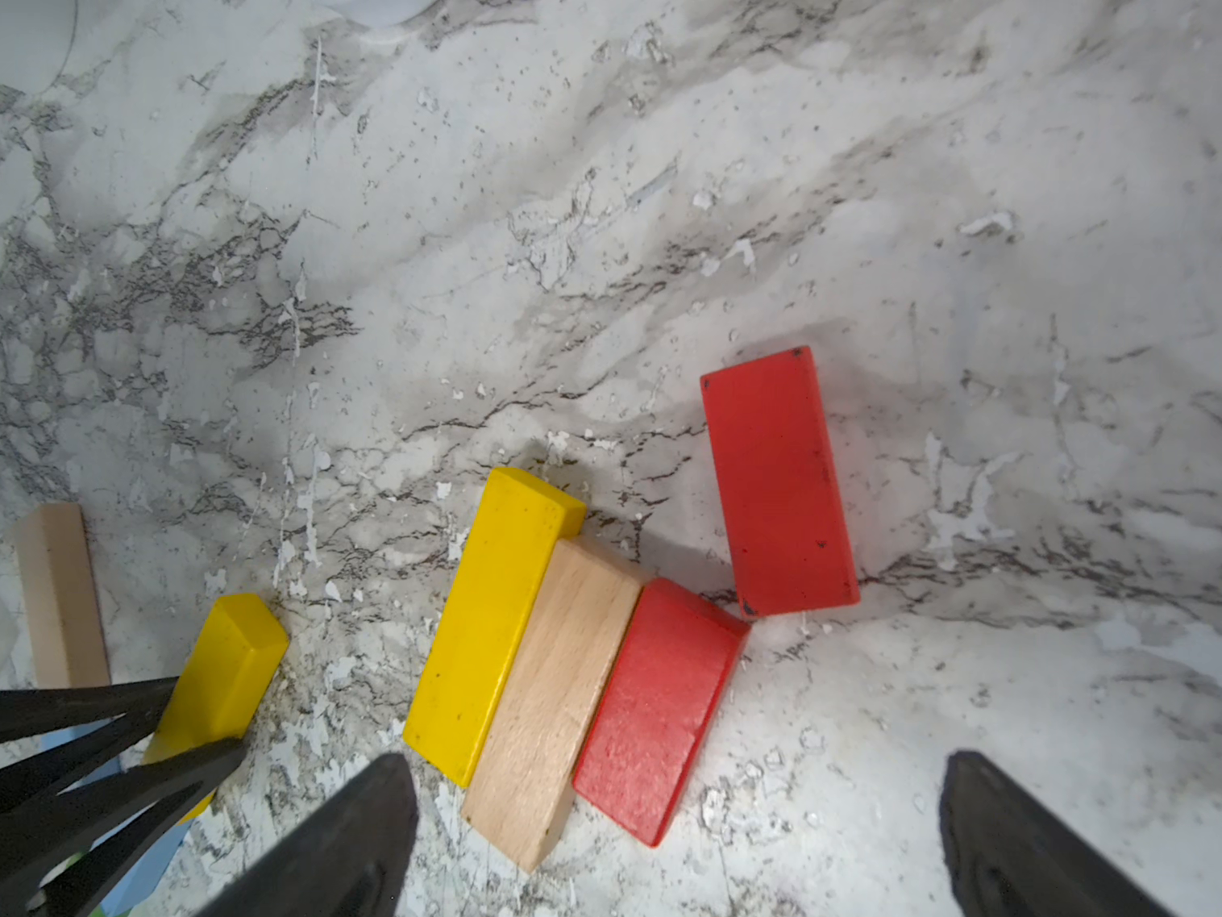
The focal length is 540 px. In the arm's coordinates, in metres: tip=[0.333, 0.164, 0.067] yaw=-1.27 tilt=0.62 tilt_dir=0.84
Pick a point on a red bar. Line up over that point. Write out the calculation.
Red bar: at (660, 713)
Spot straight below the gripper: (743, 684)
Error right in the image ≈ -0.020 m
Error up in the image ≈ -0.006 m
Image right, in the arm's axes = (cos(yaw), sin(yaw)) = (cos(-1.27), sin(-1.27)) = (0.296, -0.955)
Image up, in the arm's axes = (-sin(yaw), cos(yaw)) = (0.955, 0.296)
Move = error right × image right + error up × image up = -0.020 × (0.296, -0.955) + (-0.006) × (0.955, 0.296) = (-0.012, 0.017) m
Goal = tip + move = (0.333, 0.164) + (-0.012, 0.017) = (0.321, 0.181) m
Distance to move = √((-0.012)² + 0.017²) = 0.021 m
Lined up before the move (within 0.02 m)? 0.021 ≥ 0.02, so no
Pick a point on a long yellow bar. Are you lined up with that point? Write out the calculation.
Long yellow bar: at (488, 620)
Spot straight below the gripper: (743, 684)
Error right in the image ≈ -0.077 m
Error up in the image ≈ 0.013 m
Image right, in the arm's axes = (cos(yaw), sin(yaw)) = (cos(-1.27), sin(-1.27)) = (0.296, -0.955)
Image up, in the arm's axes = (-sin(yaw), cos(yaw)) = (0.955, 0.296)
Move = error right × image right + error up × image up = -0.077 × (0.296, -0.955) + 0.013 × (0.955, 0.296) = (-0.010, 0.077) m
Goal = tip + move = (0.333, 0.164) + (-0.010, 0.077) = (0.323, 0.241) m
Distance to move = √((-0.010)² + 0.077²) = 0.078 m
Lined up (within 0.02 m)? 0.078 ≥ 0.02, so no
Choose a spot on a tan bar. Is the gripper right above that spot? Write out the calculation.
Tan bar: at (554, 696)
Spot straight below the gripper: (743, 684)
Error right in the image ≈ -0.053 m
Error up in the image ≈ -0.006 m
Image right, in the arm's axes = (cos(yaw), sin(yaw)) = (cos(-1.27), sin(-1.27)) = (0.296, -0.955)
Image up, in the arm's axes = (-sin(yaw), cos(yaw)) = (0.955, 0.296)
Move = error right × image right + error up × image up = -0.053 × (0.296, -0.955) + (-0.006) × (0.955, 0.296) = (-0.021, 0.049) m
Goal = tip + move = (0.333, 0.164) + (-0.021, 0.049) = (0.312, 0.213) m
Distance to move = √((-0.021)² + 0.049²) = 0.053 m
Lined up (within 0.02 m)? 0.053 ≥ 0.02, so no
